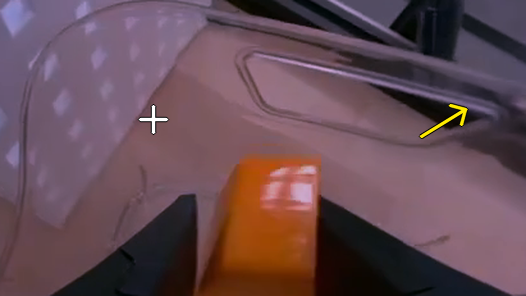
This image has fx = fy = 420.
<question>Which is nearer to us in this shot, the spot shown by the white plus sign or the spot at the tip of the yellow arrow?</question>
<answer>The spot shown by the white plus sign is closer to the camera.</answer>
